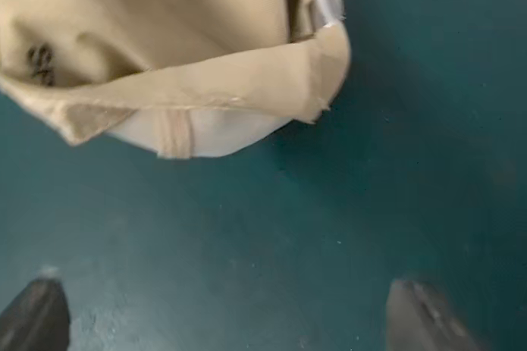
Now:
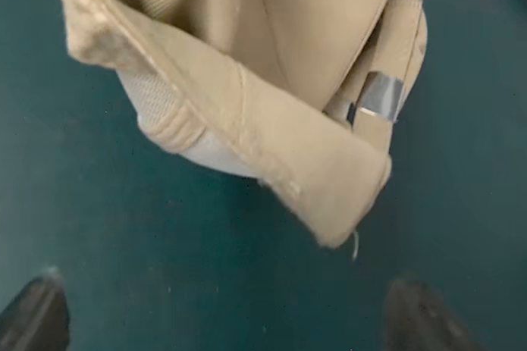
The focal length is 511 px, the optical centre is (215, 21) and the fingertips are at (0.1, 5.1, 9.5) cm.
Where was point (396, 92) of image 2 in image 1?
[330, 0]
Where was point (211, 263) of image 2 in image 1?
[276, 222]
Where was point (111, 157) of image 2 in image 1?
[164, 205]
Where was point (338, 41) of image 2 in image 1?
[259, 6]
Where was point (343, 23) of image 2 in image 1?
out of view
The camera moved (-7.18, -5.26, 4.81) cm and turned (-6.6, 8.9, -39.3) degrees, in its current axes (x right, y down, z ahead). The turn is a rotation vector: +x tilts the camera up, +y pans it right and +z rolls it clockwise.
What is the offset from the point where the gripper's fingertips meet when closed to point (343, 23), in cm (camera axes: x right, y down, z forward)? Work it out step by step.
Same point in image 1: out of view, so can't triangulate
Depth by eye ≈ 21.8 cm
Right of the camera = (x − centre x) × depth / focal length = (343 − 215) × 21.8 / 511 = 5.5 cm
Down from the camera = (y − centre y) × depth / focal length = (23 − 21) × 21.8 / 511 = 0.1 cm
From the fingertips = (right, down, depth) − fingertips = (5.5, 0.1, 21.8) − (0.1, 5.1, 9.5) = (5.4, -5.0, 12.3) cm
Is that point where the fingertips would close? no
